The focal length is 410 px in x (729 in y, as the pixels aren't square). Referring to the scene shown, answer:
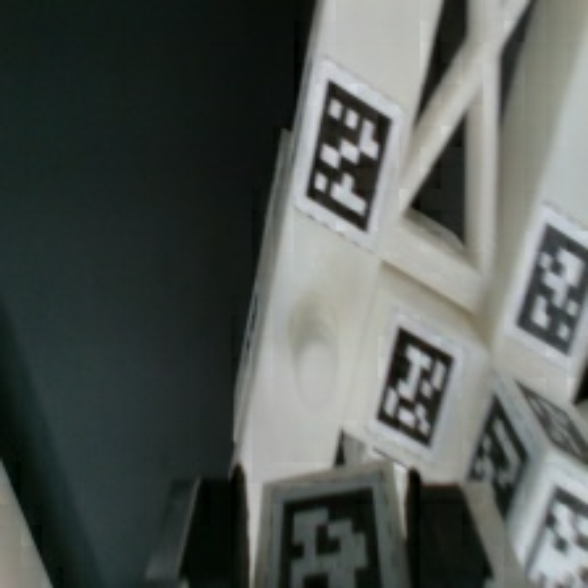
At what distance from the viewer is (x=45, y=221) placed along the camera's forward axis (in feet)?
0.734

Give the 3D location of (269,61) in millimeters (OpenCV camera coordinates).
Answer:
(-15, -65, 211)

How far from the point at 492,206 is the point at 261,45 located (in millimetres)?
125

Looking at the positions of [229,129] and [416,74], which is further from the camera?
[229,129]

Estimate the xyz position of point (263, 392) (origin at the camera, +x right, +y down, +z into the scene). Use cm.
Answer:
(-1.1, 1.8, 12.9)

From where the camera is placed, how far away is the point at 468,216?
13.7 centimetres

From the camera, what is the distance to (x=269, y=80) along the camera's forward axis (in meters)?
0.213

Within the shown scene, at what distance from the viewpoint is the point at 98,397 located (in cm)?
24.7

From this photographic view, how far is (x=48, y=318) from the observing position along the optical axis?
0.772 feet

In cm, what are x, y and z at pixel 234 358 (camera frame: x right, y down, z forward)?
(-3.7, 2.3, 24.5)

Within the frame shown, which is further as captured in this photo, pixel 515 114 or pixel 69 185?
pixel 69 185

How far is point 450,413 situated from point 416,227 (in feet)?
0.117

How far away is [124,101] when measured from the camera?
21.3 cm

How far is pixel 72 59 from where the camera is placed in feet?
0.681

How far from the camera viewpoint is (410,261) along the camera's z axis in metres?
0.130

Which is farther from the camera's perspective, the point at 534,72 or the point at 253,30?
the point at 253,30

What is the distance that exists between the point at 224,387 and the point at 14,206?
4.91 inches

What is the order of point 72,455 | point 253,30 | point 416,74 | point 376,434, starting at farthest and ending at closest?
point 72,455
point 253,30
point 376,434
point 416,74

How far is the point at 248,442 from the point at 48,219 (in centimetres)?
15.6

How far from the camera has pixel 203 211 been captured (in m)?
0.226

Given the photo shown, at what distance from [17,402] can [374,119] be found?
23.7 centimetres

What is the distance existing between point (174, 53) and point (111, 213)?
0.060 m

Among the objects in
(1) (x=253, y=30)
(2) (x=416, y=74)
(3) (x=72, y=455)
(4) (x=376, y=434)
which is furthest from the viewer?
(3) (x=72, y=455)
